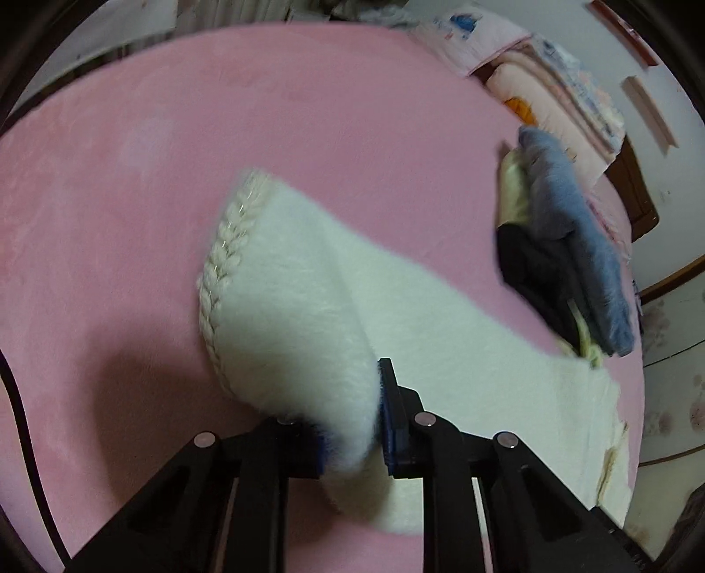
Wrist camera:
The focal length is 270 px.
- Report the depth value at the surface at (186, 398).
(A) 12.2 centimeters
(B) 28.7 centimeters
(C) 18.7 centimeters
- (A) 12.2 centimeters
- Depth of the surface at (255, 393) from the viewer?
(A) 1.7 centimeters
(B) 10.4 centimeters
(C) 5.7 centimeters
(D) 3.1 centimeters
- (B) 10.4 centimeters
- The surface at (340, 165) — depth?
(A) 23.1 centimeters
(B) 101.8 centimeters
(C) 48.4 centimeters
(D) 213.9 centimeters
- (A) 23.1 centimeters
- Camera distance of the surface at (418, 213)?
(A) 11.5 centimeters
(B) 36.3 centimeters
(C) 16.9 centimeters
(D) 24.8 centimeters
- (D) 24.8 centimeters
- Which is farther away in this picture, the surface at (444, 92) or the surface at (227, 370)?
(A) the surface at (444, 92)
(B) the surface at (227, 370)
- (A) the surface at (444, 92)
